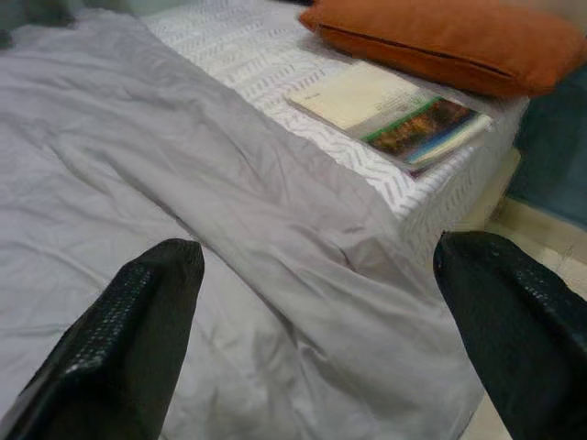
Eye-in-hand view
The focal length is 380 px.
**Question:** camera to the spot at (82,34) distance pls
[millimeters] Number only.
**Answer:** 855

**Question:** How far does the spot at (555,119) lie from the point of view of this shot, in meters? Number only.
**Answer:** 0.823

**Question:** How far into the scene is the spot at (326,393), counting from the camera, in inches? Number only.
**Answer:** 14.4

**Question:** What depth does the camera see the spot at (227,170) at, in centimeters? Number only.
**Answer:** 44.2

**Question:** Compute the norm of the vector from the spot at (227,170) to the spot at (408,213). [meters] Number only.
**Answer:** 0.240

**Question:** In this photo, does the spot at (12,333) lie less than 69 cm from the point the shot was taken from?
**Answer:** Yes

